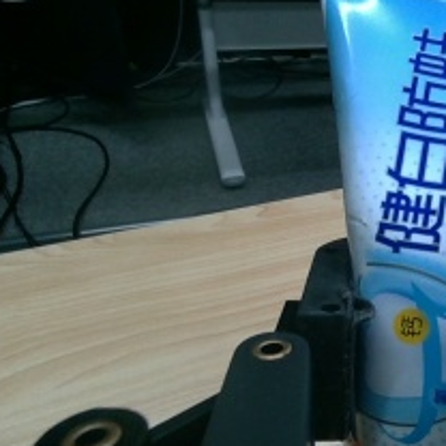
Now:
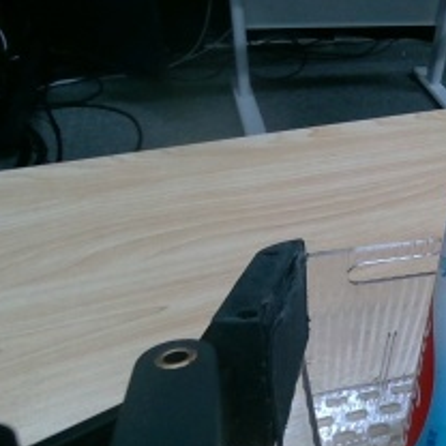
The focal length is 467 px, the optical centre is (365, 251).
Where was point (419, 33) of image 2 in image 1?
hidden
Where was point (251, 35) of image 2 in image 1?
[224, 55]
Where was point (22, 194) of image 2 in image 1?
out of view
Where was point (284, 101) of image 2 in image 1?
[258, 123]
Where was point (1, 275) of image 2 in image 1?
out of view
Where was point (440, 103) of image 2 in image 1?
hidden
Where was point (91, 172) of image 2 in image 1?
[9, 271]
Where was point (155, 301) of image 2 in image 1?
hidden
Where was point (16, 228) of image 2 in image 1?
out of view
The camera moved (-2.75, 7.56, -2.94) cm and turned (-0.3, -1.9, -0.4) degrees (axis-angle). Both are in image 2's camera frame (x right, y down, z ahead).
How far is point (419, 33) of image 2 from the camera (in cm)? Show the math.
Same point in image 1: hidden, so can't triangulate
Depth ≈ 198.1 cm
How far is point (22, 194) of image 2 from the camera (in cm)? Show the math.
Same point in image 1: out of view, so can't triangulate
Depth ≈ 35.7 cm
